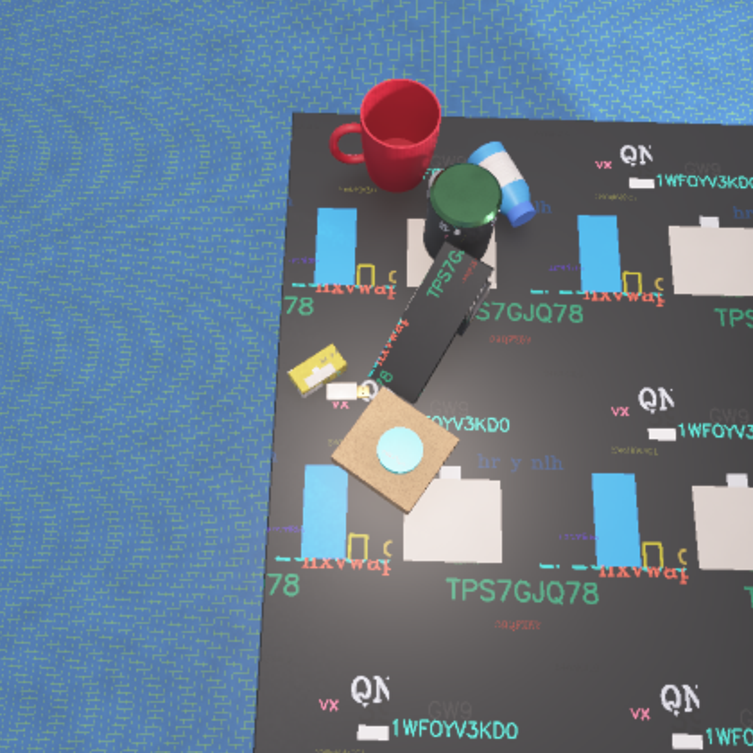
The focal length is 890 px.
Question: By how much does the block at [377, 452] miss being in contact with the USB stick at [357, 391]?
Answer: Approx. 0.008 metres

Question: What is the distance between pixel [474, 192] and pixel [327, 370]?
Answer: Approx. 0.236 metres

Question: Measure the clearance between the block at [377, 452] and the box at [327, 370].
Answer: Approx. 0.045 metres

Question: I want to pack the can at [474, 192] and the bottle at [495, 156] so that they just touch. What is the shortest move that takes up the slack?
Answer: Approx. 0.015 metres

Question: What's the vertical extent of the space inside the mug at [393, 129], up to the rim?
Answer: Approx. 0.102 metres

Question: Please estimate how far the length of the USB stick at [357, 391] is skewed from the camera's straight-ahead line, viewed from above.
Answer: Approx. 86°

